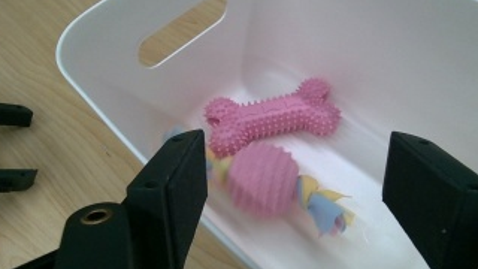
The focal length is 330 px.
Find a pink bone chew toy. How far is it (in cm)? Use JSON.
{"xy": [298, 111], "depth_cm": 28.2}
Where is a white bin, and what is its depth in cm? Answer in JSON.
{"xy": [445, 72], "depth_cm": 21.5}
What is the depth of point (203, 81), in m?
0.29
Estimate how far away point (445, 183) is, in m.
0.07
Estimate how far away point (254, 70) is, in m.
0.32
